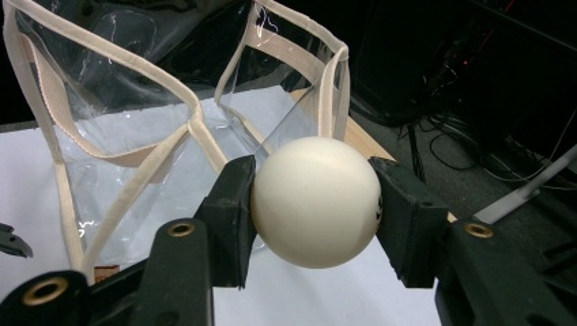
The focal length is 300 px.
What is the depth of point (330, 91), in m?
0.205
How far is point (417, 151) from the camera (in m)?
1.502
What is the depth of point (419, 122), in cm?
171.0
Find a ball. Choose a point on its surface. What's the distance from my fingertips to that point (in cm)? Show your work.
Where the fingertips would meet: at (311, 179), depth: about 11.2 cm
Ball: at (316, 201), depth: about 8.0 cm
Forward = object depth - fingertip depth = 8.0 - 11.2 = -3.2 cm
Right of the fingertips: about -0.1 cm
Down from the fingertips: about 0.4 cm
Distance = sqrt(forward^2 + right^2 + down^2) = sqrt((-3.2)^2 + (-0.1)^2 + 0.4^2) = 3.2 cm
